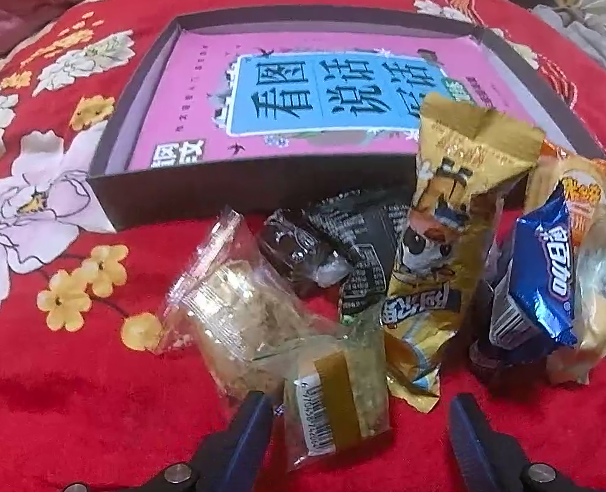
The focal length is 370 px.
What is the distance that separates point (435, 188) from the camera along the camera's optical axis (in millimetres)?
102

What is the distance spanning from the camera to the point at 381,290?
148 mm

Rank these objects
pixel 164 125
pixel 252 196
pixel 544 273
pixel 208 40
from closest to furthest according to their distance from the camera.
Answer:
pixel 544 273, pixel 252 196, pixel 164 125, pixel 208 40

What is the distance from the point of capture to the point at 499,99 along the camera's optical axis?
26.4cm

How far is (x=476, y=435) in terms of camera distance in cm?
7.7

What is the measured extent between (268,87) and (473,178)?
20.0 centimetres

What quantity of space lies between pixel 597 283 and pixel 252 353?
157 mm

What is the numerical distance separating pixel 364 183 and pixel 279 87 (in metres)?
0.125

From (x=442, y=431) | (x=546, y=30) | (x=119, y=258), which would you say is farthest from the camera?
(x=546, y=30)

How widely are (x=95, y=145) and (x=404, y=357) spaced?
0.229 m

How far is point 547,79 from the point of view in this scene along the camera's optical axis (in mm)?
298

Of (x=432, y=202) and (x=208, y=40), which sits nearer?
(x=432, y=202)

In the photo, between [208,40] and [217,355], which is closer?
[217,355]

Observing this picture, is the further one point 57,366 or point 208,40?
point 208,40

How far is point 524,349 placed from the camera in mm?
112

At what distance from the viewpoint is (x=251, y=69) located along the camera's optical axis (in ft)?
0.888

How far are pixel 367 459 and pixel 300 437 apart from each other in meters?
0.035

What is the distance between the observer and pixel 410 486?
0.116 m

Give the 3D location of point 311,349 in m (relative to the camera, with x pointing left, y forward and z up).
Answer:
(-0.002, 0.115, -0.032)

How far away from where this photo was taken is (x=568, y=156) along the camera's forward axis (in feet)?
0.492

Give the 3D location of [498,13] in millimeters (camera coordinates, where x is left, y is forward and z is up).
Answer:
(-285, 455, 390)

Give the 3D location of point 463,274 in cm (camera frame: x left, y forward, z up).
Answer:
(-5.0, 11.0, -0.8)

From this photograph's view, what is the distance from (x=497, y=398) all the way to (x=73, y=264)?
0.202 metres
